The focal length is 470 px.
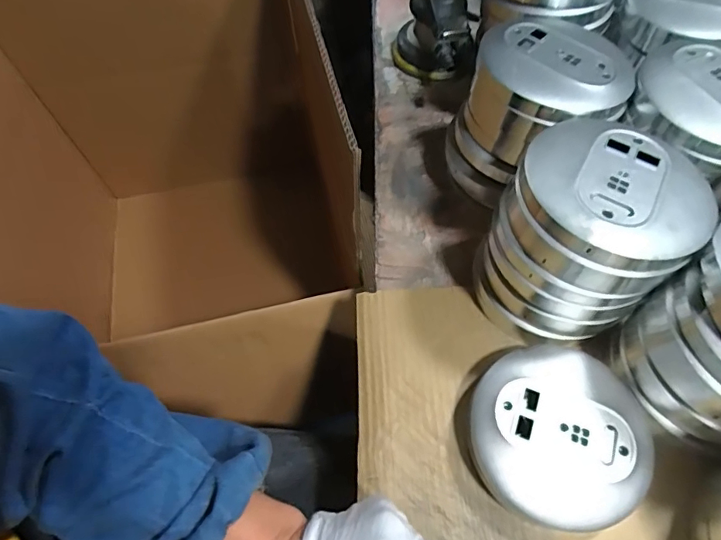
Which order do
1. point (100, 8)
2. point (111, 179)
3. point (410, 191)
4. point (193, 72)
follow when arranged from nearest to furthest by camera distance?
point (410, 191) < point (100, 8) < point (193, 72) < point (111, 179)

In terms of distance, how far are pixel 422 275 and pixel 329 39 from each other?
98.9 cm

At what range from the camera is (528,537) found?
359mm

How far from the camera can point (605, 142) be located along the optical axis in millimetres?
351

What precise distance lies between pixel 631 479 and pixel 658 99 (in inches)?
12.04

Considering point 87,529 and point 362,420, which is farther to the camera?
point 362,420

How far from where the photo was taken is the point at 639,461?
13.72 inches

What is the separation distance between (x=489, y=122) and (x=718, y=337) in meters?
0.25

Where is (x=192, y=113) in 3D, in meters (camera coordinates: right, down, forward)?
(-0.308, -0.287, 0.860)

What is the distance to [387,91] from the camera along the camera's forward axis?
0.60 meters

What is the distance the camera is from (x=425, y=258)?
0.48 m

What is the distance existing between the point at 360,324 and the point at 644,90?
1.072 ft

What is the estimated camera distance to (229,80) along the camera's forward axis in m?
0.81

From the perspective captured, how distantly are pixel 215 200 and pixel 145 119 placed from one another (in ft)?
0.76

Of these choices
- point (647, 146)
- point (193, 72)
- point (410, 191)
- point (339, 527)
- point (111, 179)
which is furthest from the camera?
point (111, 179)

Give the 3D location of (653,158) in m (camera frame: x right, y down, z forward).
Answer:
(0.219, -0.083, 0.344)

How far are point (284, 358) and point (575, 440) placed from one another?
340 mm

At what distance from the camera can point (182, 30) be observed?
68.9 centimetres

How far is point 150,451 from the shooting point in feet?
1.00

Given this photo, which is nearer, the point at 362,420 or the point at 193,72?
the point at 362,420

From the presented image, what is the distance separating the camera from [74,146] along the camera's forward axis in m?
0.85

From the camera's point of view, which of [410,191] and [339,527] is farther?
[410,191]

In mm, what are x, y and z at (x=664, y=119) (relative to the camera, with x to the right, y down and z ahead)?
(255, -127, 385)
